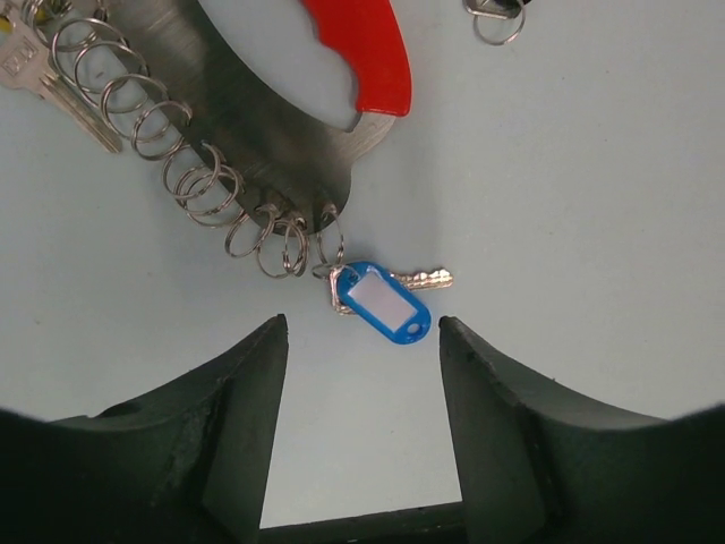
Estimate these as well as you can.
> If the photo were flipped upside down, which of the thin silver key near x=26, y=68 or the blue tag near x=368, y=289 would end up nearer the bottom edge?
the thin silver key
> Which side of the thin silver key near x=26, y=68, right or left from the camera's view, can a gripper come in from sideways with no risk of bumping the blue tag near x=368, y=289?
left
> If the thin silver key near x=26, y=68 and the blue tag near x=368, y=289 traded places in a tray, with the thin silver key near x=26, y=68 moving to where the blue tag near x=368, y=289 is, which way in the image would the thin silver key near x=26, y=68 move, left or right?
right
